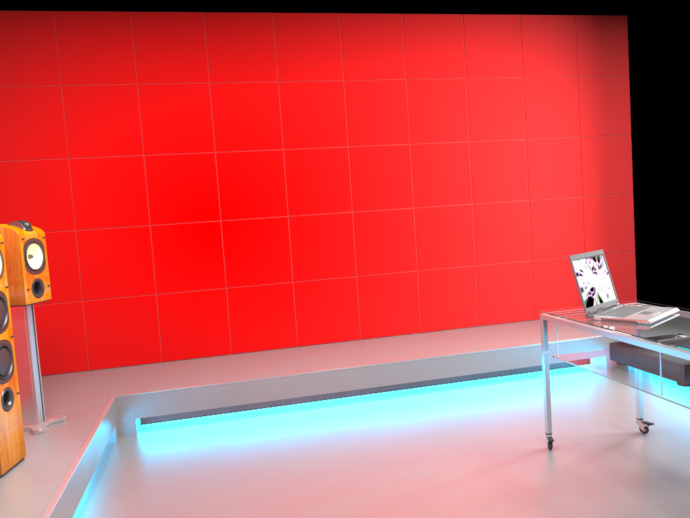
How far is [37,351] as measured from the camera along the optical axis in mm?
3045

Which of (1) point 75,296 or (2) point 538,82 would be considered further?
(2) point 538,82

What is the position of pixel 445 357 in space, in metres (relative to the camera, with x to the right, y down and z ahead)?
(0.67, 0.66, 3.99)

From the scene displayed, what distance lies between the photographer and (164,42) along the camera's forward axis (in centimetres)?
425

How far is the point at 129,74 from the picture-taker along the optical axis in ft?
13.8

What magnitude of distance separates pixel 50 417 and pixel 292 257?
1990 mm

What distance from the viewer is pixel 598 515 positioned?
2.31m

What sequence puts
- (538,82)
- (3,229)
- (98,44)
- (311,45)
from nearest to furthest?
(3,229) < (98,44) < (311,45) < (538,82)

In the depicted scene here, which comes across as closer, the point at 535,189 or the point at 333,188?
the point at 333,188

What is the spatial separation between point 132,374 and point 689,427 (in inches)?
133

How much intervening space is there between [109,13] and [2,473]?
3114 mm

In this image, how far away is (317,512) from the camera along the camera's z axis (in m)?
2.48

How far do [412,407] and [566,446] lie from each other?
1.02m

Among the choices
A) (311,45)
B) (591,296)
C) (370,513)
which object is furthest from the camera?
(311,45)

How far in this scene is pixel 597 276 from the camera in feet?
9.17

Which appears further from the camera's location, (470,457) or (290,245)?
(290,245)

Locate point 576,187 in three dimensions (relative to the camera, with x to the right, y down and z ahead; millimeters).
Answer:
(1948, -604, 5028)

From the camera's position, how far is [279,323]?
4.54m

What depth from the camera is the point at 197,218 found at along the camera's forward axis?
4364 millimetres

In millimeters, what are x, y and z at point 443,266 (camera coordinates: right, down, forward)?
(793, 57, 4802)

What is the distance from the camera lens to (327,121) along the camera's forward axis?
14.9 ft

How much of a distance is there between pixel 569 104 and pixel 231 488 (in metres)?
4.01

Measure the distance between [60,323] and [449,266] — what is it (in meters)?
2.93
